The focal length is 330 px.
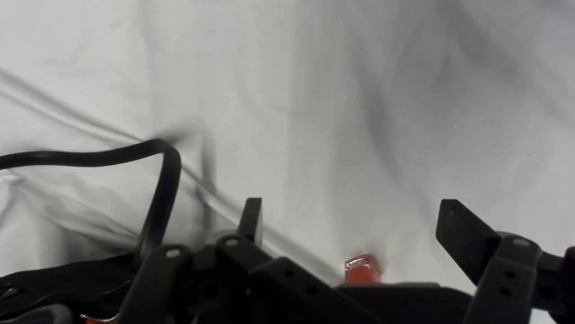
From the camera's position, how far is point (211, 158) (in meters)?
0.305

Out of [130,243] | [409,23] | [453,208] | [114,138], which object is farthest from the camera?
[130,243]

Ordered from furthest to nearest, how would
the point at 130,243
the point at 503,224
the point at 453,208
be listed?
the point at 130,243 → the point at 503,224 → the point at 453,208

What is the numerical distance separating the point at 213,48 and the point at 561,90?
10.42 inches

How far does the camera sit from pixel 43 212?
13.79 inches

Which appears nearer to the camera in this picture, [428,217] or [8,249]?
[428,217]

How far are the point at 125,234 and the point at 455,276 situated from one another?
325mm

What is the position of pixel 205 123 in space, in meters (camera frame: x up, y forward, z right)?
(0.036, 0.294, -0.075)

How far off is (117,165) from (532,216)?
0.374 m

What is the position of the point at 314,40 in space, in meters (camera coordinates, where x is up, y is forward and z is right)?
(0.095, 0.256, 0.020)

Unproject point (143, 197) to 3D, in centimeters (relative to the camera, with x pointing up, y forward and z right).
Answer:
(-3.3, 32.8, -14.5)

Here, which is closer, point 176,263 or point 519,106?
point 176,263

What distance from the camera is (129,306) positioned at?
0.085m

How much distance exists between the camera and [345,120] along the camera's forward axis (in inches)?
10.72

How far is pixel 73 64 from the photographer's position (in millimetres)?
295

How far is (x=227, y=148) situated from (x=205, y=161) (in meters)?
0.026

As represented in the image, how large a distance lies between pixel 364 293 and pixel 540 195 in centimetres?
25.1

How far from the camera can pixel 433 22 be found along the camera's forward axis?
0.238 meters

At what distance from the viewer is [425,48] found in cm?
24.5

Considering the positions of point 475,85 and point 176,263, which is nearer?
point 176,263

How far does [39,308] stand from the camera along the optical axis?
269mm

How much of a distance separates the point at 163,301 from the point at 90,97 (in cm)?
28.1

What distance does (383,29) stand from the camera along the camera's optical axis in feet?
0.804
